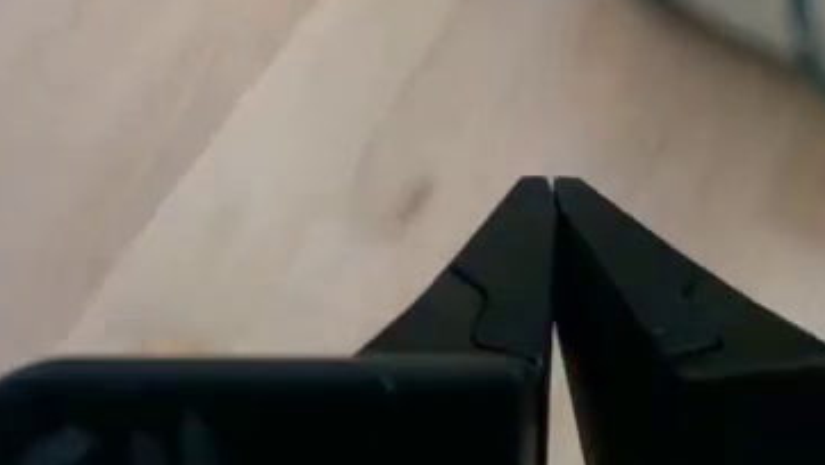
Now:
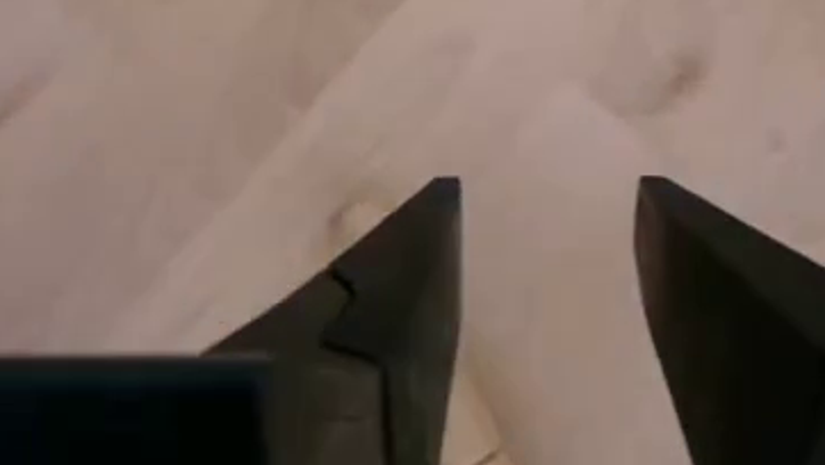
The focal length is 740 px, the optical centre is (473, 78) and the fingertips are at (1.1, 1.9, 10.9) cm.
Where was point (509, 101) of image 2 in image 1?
[279, 246]
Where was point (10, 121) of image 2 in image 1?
out of view
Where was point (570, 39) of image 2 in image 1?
[325, 186]
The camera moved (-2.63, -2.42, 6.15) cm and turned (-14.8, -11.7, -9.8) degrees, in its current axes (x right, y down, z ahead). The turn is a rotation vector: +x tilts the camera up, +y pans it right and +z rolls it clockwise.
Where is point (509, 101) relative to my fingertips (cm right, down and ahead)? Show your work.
Match in image 1: (279, 246)
Lens distortion: small
With the camera's turn undone = (279, 246) rotated by (14.8, 11.7, 9.8) degrees = (428, 29)
Shift in x = 428 - 509 = -81 px
Pixels from centre = 428 - 473 = -45 px
Depth = (focal length × move right - pixels from centre × move ahead) / shift = (740 × (-2.63) - (-45) × 6.15) / (-81) = (-1946.2 - (-276.75)) / (-81) = -1669.45 / (-81) = 20.6 cm
Right of the camera = (x - centre x) × depth / focal length = (509 - 473) × 20.6 / 740 = 1.0 cm
Down from the camera = (y - centre y) × depth / focal length = (101 - 78) × 20.6 / 740 = 0.6 cm
Offset = (right, down, depth) - fingertips = (1.0, 0.6, 20.6) - (1.1, 1.9, 10.9) = (-0.1, -1.3, 9.7) cm
Between the fingers? no
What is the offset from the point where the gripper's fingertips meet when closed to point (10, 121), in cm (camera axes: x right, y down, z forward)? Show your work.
Match in image 1: out of view, so can't triangulate
Estimated depth ≈ 20.5 cm
Right of the camera ≈ -13.0 cm
Down from the camera ≈ 1.2 cm
Offset = (right, down, depth) - fingertips = (-13.0, 1.2, 20.5) - (1.1, 1.9, 10.9) = (-14.1, -0.7, 9.6) cm
Between the fingers? no
